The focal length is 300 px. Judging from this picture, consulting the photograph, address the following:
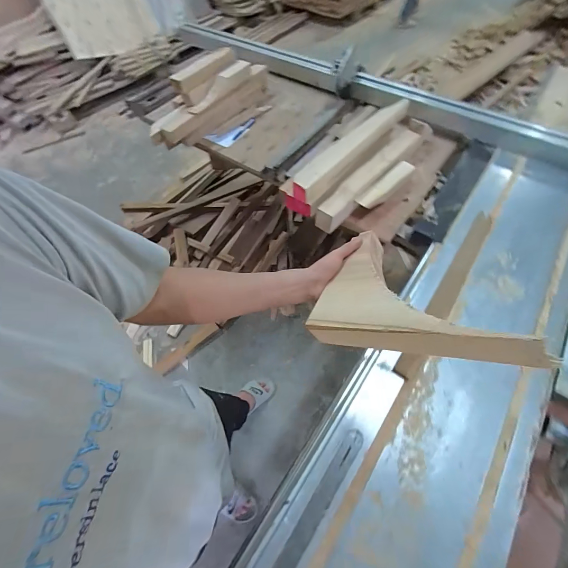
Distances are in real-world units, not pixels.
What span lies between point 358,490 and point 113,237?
51.7cm

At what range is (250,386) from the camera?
135.6 cm

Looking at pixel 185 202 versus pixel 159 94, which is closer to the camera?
pixel 159 94

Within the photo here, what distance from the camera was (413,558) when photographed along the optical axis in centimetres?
43.6

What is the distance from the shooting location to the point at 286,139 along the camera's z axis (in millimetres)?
1126

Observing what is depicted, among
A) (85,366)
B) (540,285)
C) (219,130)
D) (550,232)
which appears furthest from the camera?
(219,130)

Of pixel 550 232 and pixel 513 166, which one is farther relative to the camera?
pixel 513 166

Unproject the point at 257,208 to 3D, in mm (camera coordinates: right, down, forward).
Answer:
(-155, -451, 1763)

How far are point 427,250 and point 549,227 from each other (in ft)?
1.167

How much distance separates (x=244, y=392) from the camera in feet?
4.291

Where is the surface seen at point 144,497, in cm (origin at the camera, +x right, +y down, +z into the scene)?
(-12.8, 19.6, 27.2)

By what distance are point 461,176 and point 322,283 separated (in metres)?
0.732

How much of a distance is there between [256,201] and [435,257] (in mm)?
1266

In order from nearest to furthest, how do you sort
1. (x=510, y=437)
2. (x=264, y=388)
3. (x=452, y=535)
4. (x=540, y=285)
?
(x=452, y=535), (x=510, y=437), (x=540, y=285), (x=264, y=388)

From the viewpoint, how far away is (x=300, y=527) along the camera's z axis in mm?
464

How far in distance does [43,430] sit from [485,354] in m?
0.364

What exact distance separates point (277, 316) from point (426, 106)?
110.9 cm

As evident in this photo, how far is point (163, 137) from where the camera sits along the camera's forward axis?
0.989m

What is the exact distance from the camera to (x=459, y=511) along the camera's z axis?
46.1cm

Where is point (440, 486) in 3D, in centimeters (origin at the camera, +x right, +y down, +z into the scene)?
(25.4, 32.8, 48.1)

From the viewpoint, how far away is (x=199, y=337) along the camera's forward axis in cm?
152.0

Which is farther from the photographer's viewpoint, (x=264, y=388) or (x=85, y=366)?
(x=264, y=388)

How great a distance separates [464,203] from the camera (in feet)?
2.721
